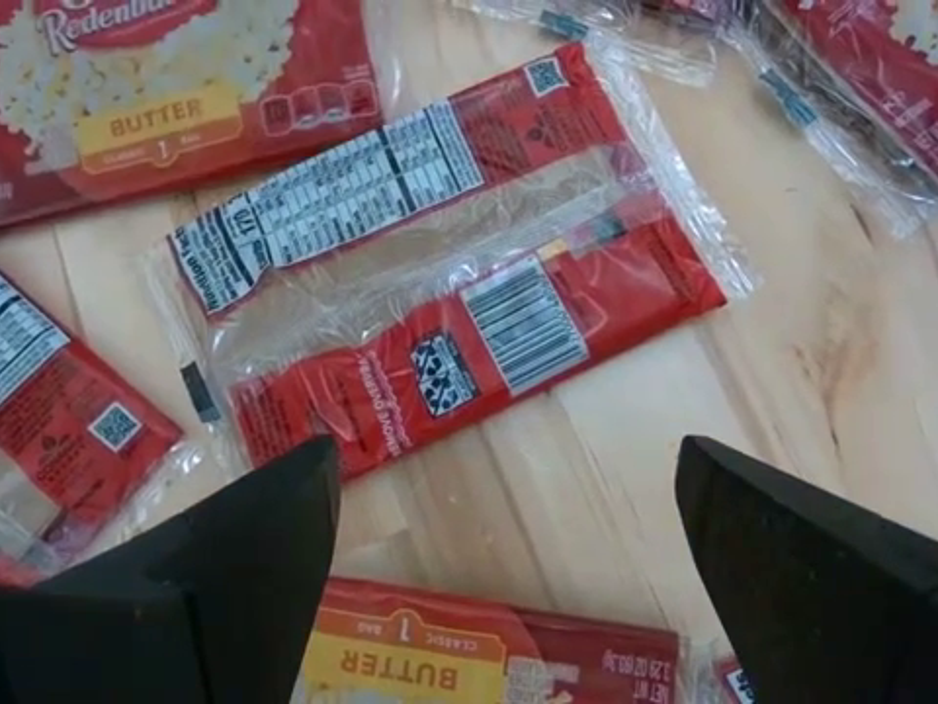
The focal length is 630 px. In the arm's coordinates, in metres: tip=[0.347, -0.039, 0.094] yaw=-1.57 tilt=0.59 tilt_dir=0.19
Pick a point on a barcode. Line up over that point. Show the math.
Barcode: at (534, 341)
Where the gripper would land: (521, 481)
Offset right in the picture ≈ 0.005 m
Offset up in the picture ≈ 0.044 m
Picture right, in the arm's axes = (cos(yaw), sin(yaw)) = (cos(-1.57), sin(-1.57)) = (0.001, -1.000)
Picture up, in the arm's axes = (-sin(yaw), cos(yaw)) = (1.000, 0.001)
Move = offset right · picture right + offset up · picture up = 0.005 · (0.001, -1.000) + 0.044 · (1.000, 0.001) = (0.044, -0.005) m
New position = tip + move = (0.347, -0.039) + (0.044, -0.005) = (0.391, -0.044) m
Length of the move = √(0.044² + (-0.005)²) = 0.044 m
Lined up before the move (within 0.02 m)? 0.044 ≥ 0.02, so no
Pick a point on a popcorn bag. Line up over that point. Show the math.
Popcorn bag: at (122, 98)
Where the gripper would land: (521, 481)
Offset right in the picture ≈ -0.150 m
Offset up in the picture ≈ 0.143 m
Picture right, in the arm's axes = (cos(yaw), sin(yaw)) = (cos(-1.57), sin(-1.57)) = (0.001, -1.000)
Picture up, in the arm's axes = (-sin(yaw), cos(yaw)) = (1.000, 0.001)
Move = offset right · picture right + offset up · picture up = -0.150 · (0.001, -1.000) + 0.143 · (1.000, 0.001) = (0.143, 0.150) m
New position = tip + move = (0.347, -0.039) + (0.143, 0.150) = (0.490, 0.111) m
Length of the move = √(0.143² + 0.150²) = 0.207 m
Lined up before the move (within 0.02 m)? 0.207 ≥ 0.02, so no
